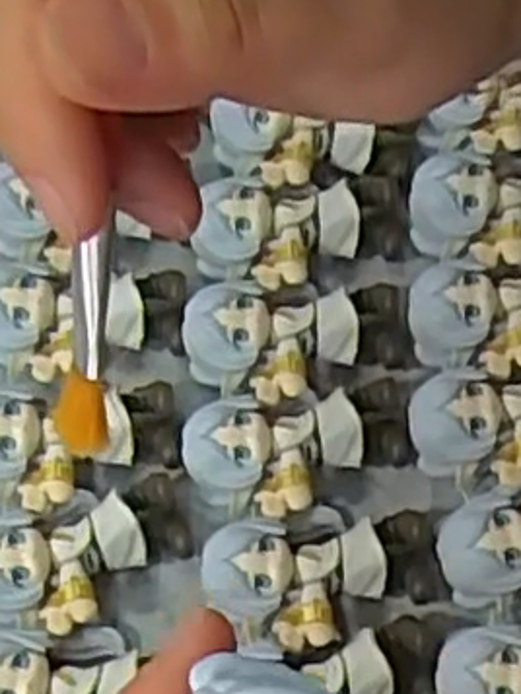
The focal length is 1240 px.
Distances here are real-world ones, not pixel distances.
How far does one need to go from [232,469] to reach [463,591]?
0.240ft

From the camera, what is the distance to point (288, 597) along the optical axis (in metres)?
0.34

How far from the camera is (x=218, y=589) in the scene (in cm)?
33.2

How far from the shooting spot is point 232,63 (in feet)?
0.56

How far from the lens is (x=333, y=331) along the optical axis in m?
0.36

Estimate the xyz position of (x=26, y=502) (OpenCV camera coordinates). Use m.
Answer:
(-0.067, 0.045, 0.354)

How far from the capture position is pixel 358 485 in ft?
1.20

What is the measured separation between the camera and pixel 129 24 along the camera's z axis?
164mm

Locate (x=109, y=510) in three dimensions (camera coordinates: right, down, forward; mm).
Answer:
(-42, 46, 346)

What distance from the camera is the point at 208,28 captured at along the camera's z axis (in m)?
0.17

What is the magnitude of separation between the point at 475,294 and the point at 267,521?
8.9cm

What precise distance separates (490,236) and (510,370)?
42mm

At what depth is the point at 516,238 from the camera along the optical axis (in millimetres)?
368

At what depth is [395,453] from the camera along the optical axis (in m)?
0.36

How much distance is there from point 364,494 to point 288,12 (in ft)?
0.70

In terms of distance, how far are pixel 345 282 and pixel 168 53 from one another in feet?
0.76

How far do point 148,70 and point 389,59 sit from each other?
4.1 cm

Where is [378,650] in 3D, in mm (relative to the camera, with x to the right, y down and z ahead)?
(32, 81, 325)
